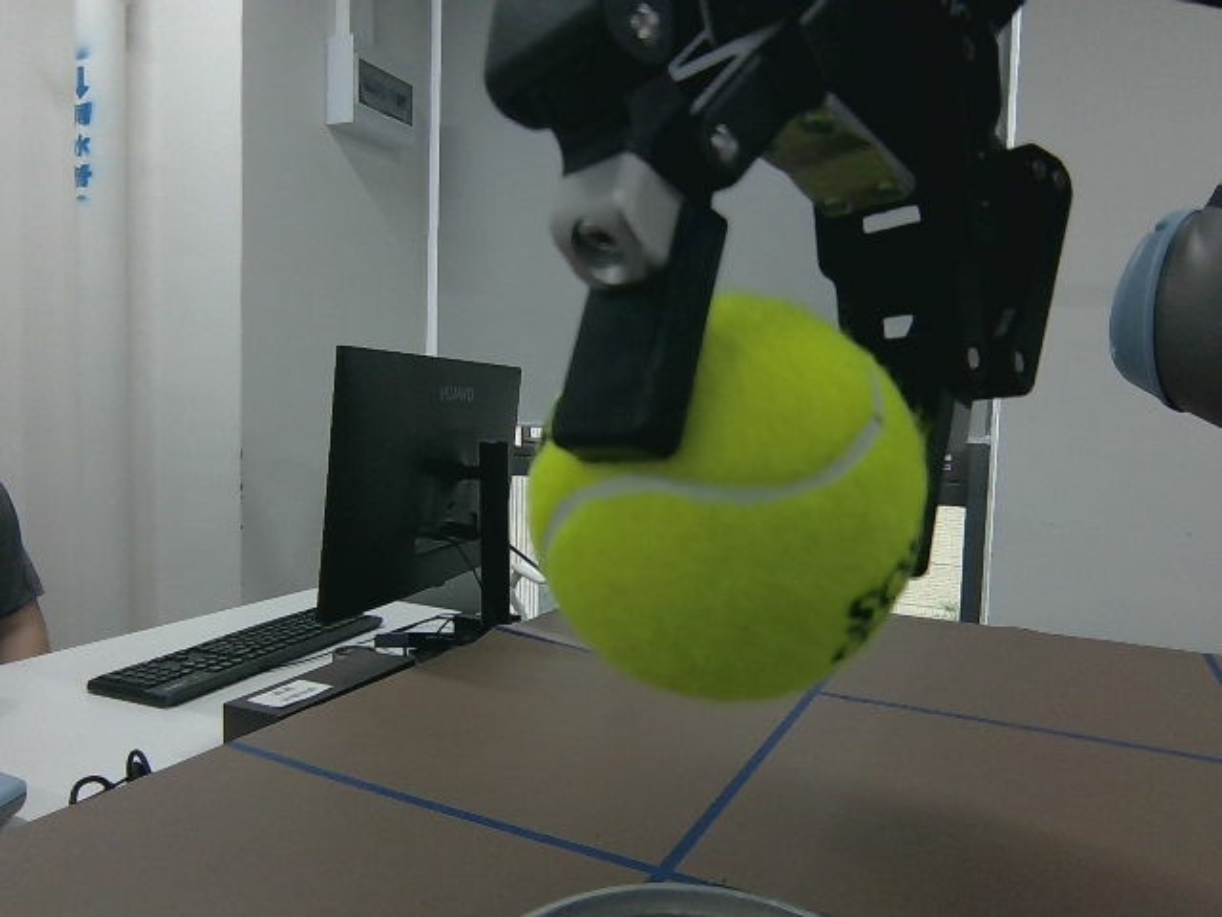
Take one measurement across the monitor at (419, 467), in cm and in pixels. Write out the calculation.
Real size ≈ 30.7 cm
Opposite edges: (413, 592), (426, 355)
Size in the image = √((426 − 413)² + (592 − 355)²) = 237 px
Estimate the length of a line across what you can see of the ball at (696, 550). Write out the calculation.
Real size ≈ 6.0 cm
Opposite edges: (588, 643), (892, 383)
Size in the image = √((892 − 588)² + (643 − 383)²) = 400 px
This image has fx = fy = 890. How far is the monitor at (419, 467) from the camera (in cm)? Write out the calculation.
Depth = focal length × real size ÷ size in the image = 890 × 30.7 ÷ 237 = 115.3 cm
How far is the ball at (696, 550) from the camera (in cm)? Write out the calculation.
Depth = focal length × real size ÷ size in the image = 890 × 6.0 ÷ 400 = 13.3 cm
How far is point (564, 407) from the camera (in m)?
0.13
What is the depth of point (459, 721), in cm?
79.7
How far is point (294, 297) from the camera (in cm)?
233.1
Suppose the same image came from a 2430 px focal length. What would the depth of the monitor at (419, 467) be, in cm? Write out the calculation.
Depth = focal length × real size ÷ size in the image = 2430 × 30.7 ÷ 237 = 314.8 cm
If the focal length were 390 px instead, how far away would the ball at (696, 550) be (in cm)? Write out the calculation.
Depth = focal length × real size ÷ size in the image = 390 × 6.0 ÷ 400 = 5.8 cm
